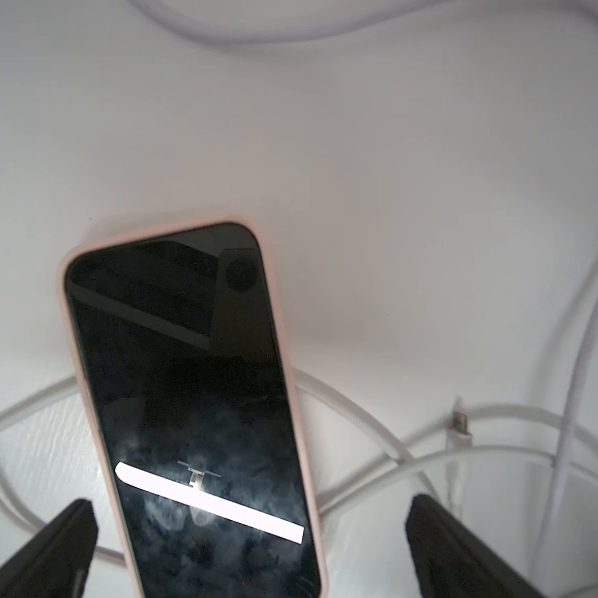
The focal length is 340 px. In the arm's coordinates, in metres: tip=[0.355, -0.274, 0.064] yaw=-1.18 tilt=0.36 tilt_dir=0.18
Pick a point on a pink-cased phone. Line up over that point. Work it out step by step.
Pink-cased phone: at (176, 227)
Spot straight below the gripper: (248, 437)
Offset right in the picture ≈ -0.026 m
Offset up in the picture ≈ 0.076 m
Picture right, in the arm's axes = (cos(yaw), sin(yaw)) = (cos(-1.18), sin(-1.18)) = (0.381, -0.925)
Picture up, in the arm's axes = (-sin(yaw), cos(yaw)) = (0.925, 0.381)
Move = offset right × picture right + offset up × picture up = -0.026 × (0.381, -0.925) + 0.076 × (0.925, 0.381) = (0.060, 0.053) m
New position = tip + move = (0.355, -0.274) + (0.060, 0.053) = (0.415, -0.221) m
Distance to move = √(0.060² + 0.053²) = 0.080 m
Lined up before moving (within 0.02 m)? 0.080 ≥ 0.02, so no
